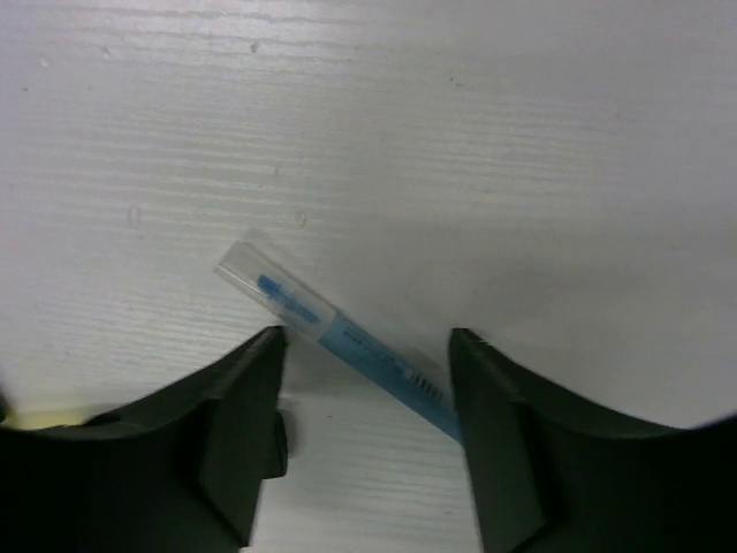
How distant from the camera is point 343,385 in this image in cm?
15.5

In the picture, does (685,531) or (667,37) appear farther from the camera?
(667,37)

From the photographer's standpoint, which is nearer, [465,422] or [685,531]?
[685,531]

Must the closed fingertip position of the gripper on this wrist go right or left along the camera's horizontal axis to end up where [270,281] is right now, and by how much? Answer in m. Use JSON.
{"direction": "left", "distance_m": 0.030}

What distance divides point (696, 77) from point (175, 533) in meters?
0.169

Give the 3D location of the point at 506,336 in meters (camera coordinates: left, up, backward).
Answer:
(-0.047, -0.021, -0.150)

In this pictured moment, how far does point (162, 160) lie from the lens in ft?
0.450

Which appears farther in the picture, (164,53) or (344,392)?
(344,392)

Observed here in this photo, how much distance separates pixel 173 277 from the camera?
14.6 cm

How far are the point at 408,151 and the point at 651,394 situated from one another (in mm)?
117

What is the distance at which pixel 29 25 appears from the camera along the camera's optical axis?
0.128m

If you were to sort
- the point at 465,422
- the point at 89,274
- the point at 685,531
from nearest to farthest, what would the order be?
the point at 685,531
the point at 465,422
the point at 89,274

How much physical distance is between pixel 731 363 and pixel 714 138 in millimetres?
75

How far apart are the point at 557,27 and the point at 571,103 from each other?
0.021 meters

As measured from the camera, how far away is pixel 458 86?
0.131 metres

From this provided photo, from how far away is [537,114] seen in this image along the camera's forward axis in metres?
0.132

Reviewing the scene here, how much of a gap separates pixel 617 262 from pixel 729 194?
0.124ft

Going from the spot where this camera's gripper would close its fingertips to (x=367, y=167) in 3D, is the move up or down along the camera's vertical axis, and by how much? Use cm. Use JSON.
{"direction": "up", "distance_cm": 5.3}

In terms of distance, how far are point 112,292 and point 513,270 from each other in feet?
0.427

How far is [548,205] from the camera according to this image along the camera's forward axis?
0.139 meters

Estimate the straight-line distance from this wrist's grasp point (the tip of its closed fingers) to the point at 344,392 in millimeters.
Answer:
22

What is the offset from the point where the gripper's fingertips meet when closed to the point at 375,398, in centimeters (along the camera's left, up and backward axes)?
(-0.4, -2.2, -0.7)

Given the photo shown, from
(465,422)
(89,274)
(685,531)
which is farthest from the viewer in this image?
(89,274)

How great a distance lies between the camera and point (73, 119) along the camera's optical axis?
0.134 metres

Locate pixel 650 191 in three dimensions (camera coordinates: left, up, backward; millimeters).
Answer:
(-87, 25, -137)

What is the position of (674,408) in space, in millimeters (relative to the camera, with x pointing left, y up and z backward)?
(-107, -46, -155)

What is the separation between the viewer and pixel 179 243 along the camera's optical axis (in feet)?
0.470
